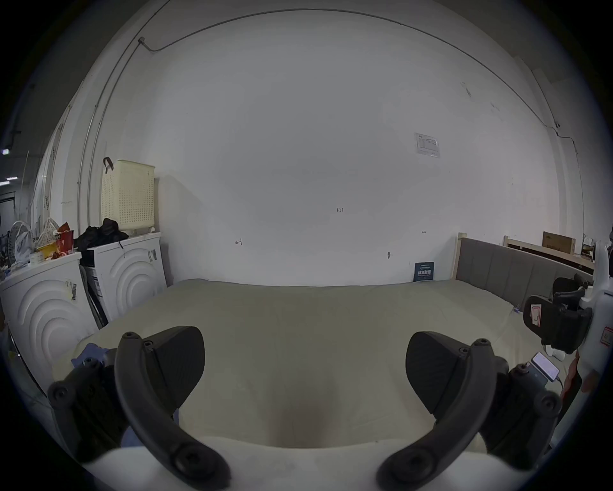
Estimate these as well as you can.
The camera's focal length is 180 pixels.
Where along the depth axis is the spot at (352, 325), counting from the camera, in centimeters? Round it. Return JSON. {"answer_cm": 66}
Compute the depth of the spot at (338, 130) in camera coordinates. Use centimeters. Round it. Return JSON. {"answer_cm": 99}
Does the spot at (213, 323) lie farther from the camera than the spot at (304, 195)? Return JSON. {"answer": false}
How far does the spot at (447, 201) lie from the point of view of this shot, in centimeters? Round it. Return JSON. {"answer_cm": 105}
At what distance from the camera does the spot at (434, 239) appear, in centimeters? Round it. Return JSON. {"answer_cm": 110}
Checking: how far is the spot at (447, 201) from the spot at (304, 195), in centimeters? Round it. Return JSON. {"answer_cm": 105}
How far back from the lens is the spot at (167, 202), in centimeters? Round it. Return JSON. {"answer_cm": 108}
